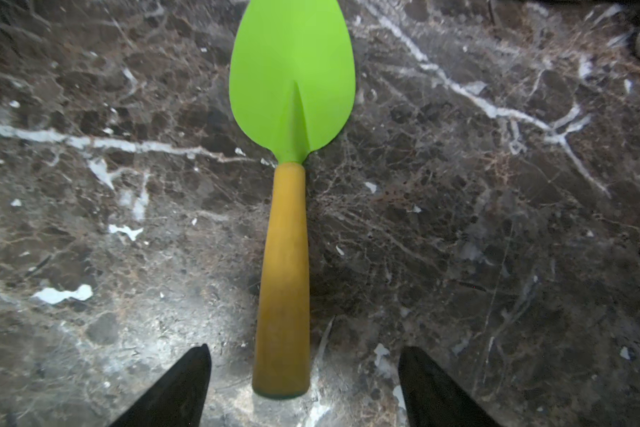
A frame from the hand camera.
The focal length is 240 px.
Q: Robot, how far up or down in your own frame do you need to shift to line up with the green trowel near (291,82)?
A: Up by 9.2cm
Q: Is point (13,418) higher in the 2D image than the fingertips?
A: No
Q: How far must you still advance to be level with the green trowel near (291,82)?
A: Approximately 9.3cm
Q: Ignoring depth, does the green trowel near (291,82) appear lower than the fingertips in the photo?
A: No
